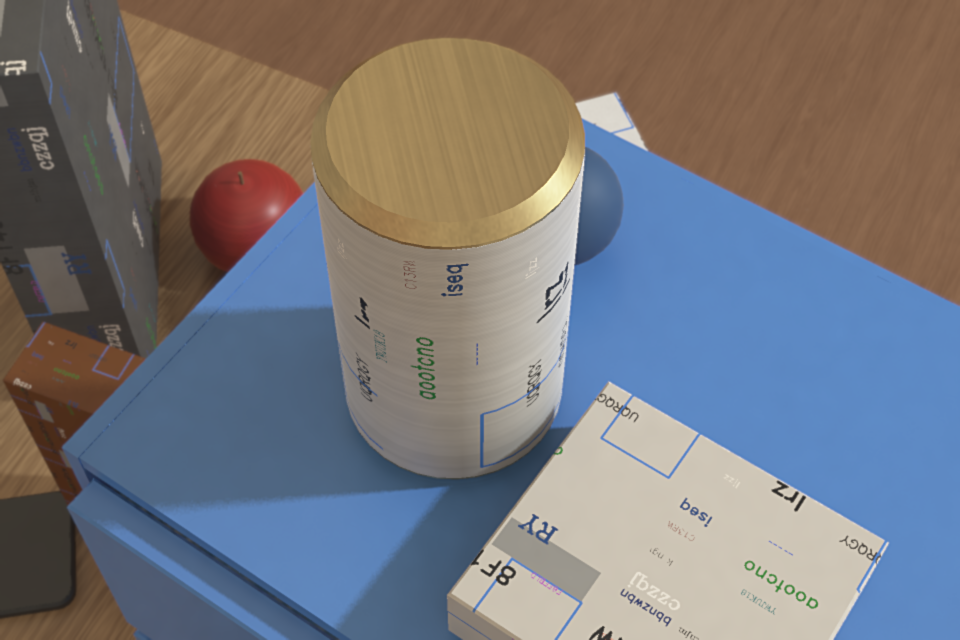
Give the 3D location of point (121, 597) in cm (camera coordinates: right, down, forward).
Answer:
(-12.0, 9.3, 48.3)

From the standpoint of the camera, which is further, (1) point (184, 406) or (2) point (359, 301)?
(1) point (184, 406)

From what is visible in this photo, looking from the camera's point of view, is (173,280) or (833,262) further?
(173,280)

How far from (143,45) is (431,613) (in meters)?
0.79

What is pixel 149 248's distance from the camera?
946 millimetres

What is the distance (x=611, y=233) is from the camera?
17.82 inches

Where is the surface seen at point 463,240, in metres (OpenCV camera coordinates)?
(-0.004, -0.018, 0.329)

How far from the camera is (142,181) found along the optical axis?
94.0 cm

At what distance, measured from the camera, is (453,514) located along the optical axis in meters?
0.42

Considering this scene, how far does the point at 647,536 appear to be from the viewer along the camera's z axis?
0.39 m

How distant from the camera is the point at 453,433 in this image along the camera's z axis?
15.78 inches

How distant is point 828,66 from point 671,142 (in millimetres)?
258

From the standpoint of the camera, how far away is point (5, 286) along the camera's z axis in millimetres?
969

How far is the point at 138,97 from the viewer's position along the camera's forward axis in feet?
3.12

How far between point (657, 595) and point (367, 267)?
0.12 m

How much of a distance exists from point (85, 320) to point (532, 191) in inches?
22.31

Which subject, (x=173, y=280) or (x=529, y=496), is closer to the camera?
(x=529, y=496)
